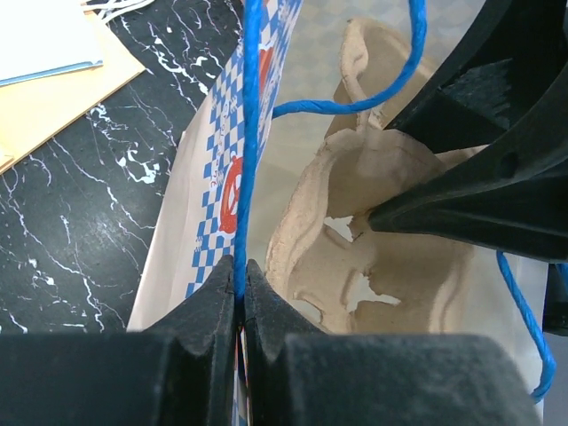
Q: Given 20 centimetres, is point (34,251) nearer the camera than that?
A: nope
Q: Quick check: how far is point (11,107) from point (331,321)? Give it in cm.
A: 34.0 centimetres
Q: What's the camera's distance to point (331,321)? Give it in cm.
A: 19.1 centimetres
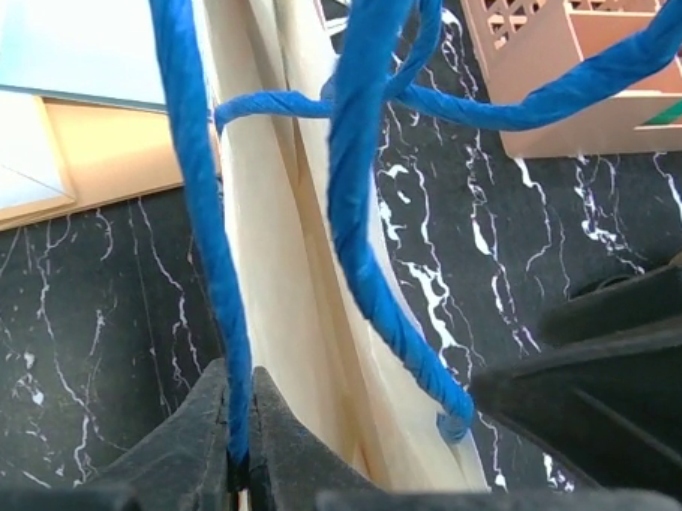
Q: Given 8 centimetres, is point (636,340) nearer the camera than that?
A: nope
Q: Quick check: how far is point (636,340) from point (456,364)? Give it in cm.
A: 26.5 centimetres
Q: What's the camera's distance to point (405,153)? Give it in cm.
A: 48.5 centimetres
